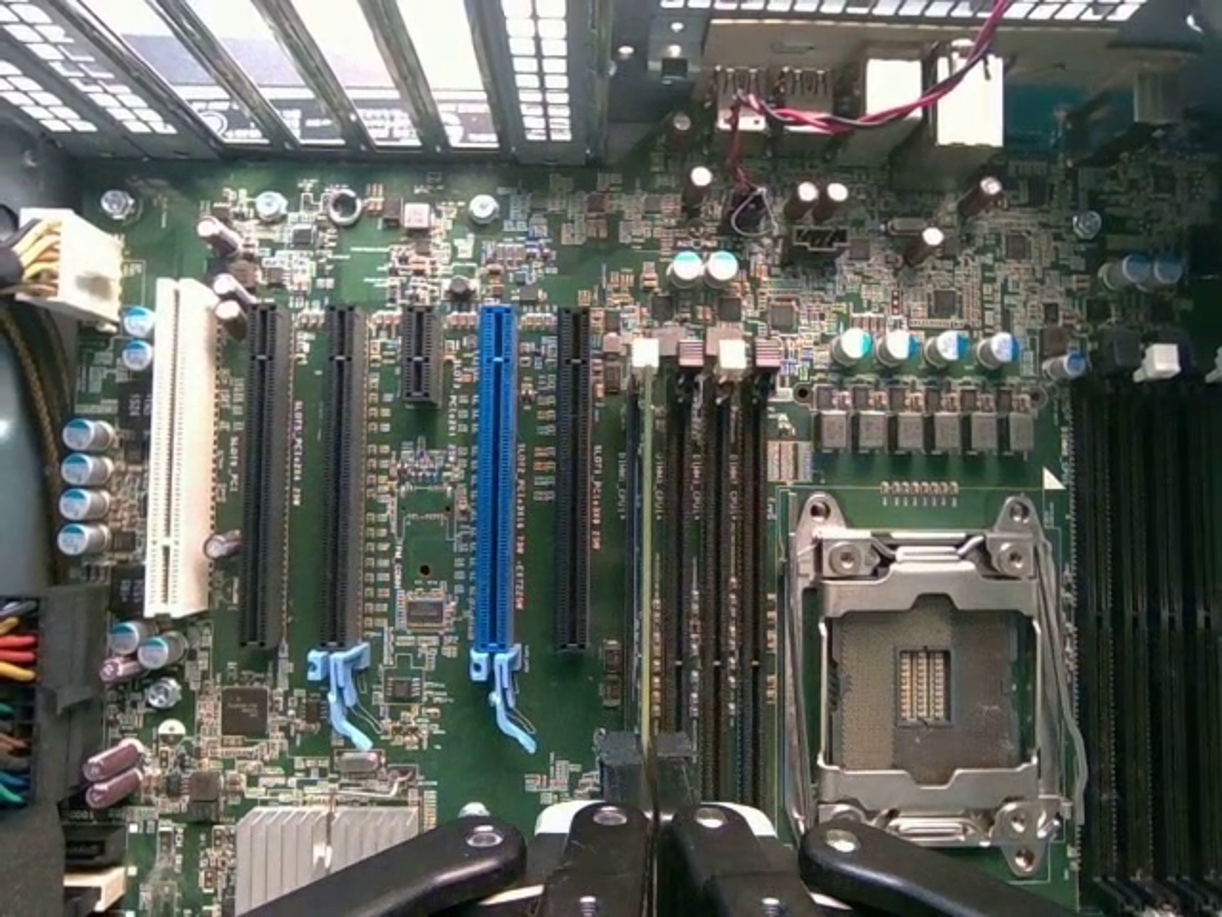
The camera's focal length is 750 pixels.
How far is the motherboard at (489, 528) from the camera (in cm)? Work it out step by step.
Actual span ≈ 27.7 cm
Endpoints: (61, 533), (1079, 522)
Span in the image = √((1079 - 61)² + (533 - 522)²) = 1018 px
Depth = focal length × actual span / span in the image = 750 × 27.7 / 1018 = 20.4 cm
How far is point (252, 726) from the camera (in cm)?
20.1
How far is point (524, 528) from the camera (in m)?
0.207
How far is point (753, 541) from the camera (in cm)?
20.6
